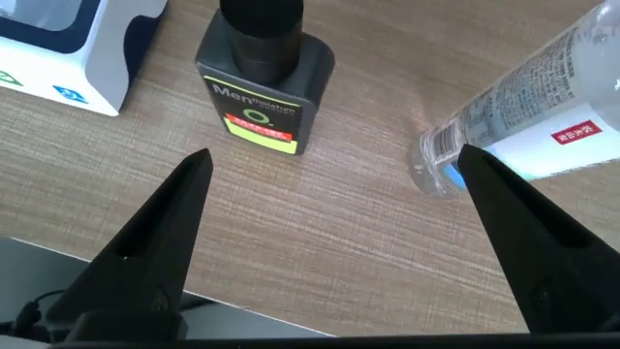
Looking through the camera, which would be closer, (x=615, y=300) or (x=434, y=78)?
(x=615, y=300)

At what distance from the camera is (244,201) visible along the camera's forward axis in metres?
0.24

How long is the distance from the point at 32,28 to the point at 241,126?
13.6 centimetres

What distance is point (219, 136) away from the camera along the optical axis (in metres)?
0.25

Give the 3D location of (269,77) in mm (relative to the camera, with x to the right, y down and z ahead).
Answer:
(-19, -45, 147)

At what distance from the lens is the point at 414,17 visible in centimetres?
28.8

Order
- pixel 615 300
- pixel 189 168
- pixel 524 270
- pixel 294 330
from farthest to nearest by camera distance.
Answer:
pixel 294 330 > pixel 189 168 > pixel 524 270 > pixel 615 300

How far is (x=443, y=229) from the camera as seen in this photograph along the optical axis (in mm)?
254

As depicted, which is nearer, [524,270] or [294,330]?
[524,270]

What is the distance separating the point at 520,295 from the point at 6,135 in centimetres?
32.2

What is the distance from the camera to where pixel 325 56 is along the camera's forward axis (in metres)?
0.16

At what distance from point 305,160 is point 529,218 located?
0.18 meters

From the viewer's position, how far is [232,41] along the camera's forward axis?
132mm

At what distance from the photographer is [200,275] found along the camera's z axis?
8.96 inches

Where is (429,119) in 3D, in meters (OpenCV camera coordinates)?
(0.103, -0.046, 0.271)

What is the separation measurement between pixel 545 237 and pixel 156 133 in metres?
0.25

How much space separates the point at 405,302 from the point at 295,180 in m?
0.13

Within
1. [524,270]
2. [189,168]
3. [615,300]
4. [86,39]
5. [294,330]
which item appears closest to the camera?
[615,300]

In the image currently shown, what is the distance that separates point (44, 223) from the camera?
0.22 meters

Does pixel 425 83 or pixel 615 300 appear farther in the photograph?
pixel 425 83

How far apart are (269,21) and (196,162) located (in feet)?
0.20

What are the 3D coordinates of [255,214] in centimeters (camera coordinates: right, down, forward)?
(-4.1, 3.2, 24.0)

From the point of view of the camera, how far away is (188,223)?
0.10 metres
